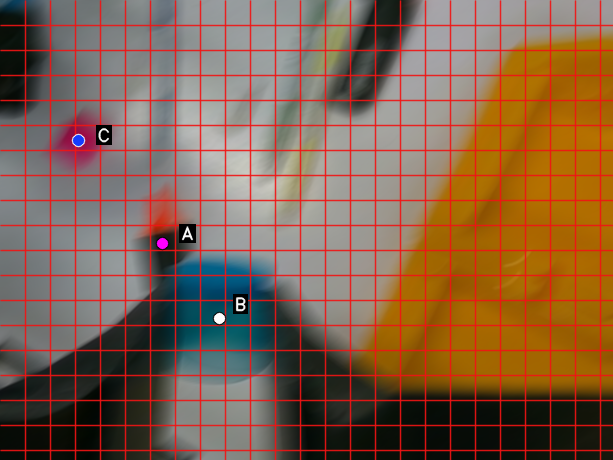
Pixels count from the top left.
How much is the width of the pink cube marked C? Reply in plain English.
That'd be about 0.027 m.

